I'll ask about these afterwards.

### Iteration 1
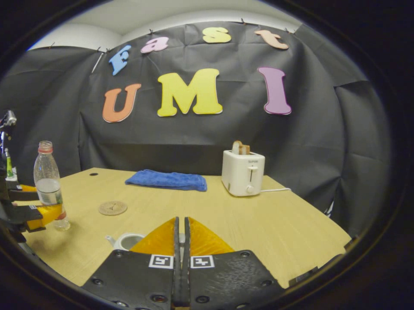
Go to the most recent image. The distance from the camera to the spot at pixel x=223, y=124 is 0.669 m.

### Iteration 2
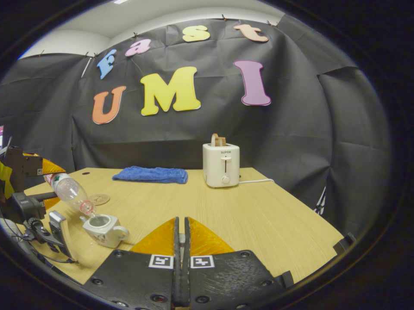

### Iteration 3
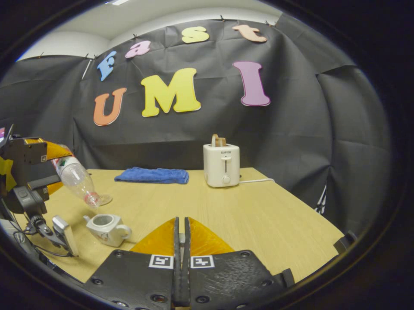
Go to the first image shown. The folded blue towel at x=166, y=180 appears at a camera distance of 0.580 m.
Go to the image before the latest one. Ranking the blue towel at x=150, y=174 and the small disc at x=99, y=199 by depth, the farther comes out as the blue towel.
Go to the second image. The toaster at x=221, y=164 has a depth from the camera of 0.479 m.
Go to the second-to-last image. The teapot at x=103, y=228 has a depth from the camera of 0.142 m.
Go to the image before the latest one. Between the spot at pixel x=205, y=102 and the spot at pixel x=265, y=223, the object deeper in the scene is the spot at pixel x=205, y=102.
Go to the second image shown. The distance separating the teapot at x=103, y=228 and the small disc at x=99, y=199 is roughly 0.263 m.
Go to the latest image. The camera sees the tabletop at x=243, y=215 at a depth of 0.302 m.
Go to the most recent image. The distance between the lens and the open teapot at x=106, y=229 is 0.146 m.
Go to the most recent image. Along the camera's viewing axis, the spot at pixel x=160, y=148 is 0.739 m out.
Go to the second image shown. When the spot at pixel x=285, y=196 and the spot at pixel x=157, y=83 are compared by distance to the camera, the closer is the spot at pixel x=285, y=196.
